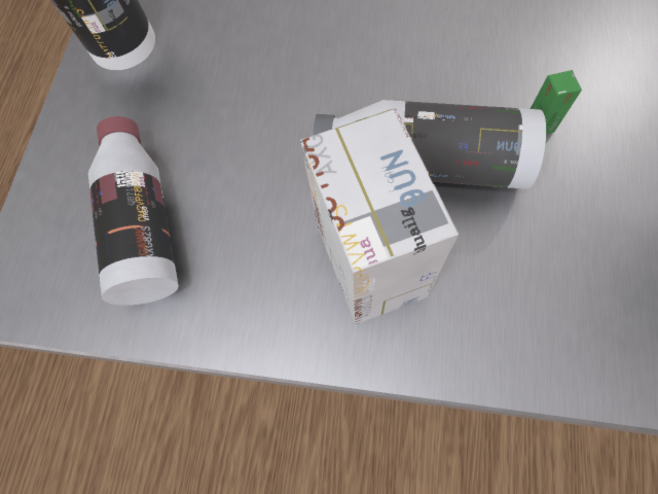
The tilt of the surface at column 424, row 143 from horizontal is 35 deg.
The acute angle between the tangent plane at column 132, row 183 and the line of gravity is 60 deg.
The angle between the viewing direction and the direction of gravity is 21 deg.
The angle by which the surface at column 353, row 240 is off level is 0 deg.
